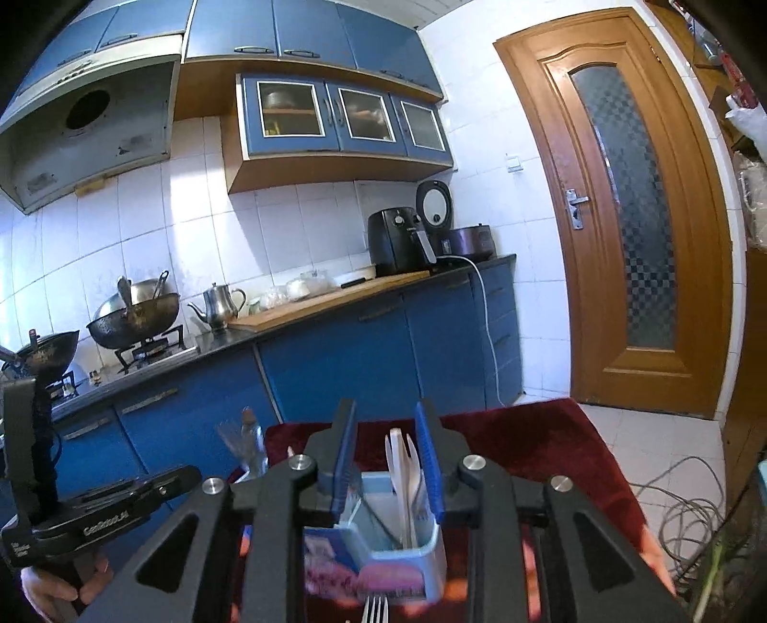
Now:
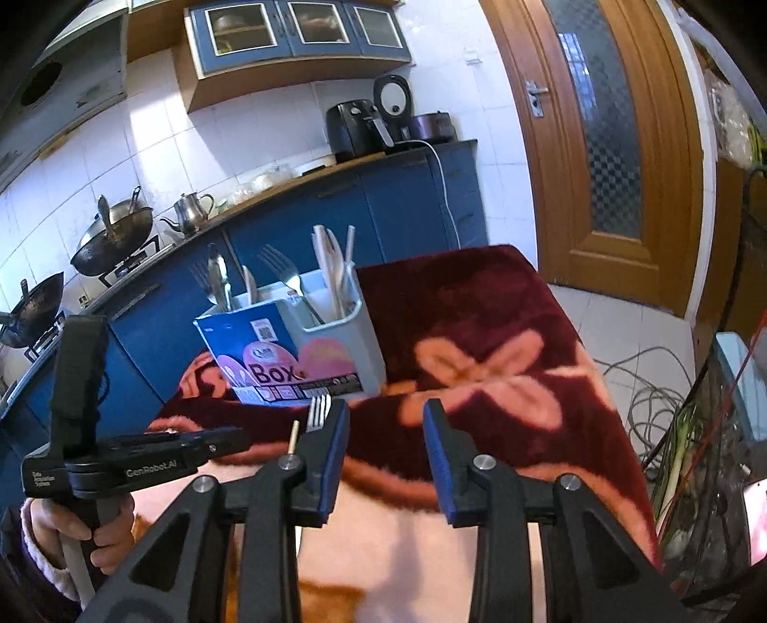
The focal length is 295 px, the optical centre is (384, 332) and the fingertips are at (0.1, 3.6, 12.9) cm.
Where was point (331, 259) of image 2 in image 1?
[405, 468]
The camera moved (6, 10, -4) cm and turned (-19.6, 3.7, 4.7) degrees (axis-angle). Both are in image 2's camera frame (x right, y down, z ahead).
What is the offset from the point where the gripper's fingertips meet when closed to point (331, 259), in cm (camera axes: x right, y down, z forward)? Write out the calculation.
Match in image 1: (405, 468)
Lens distortion: too large to triangulate
Depth by eye ≈ 28.0 cm
Right of the camera ≈ -5.2 cm
Down from the camera ≈ -7.1 cm
Offset = (right, down, depth) - fingertips = (-5.2, -7.1, 28.0) - (0.1, 3.6, 12.9) = (-5.3, -10.7, 15.1) cm
Would closing now pinch that exact spot? no
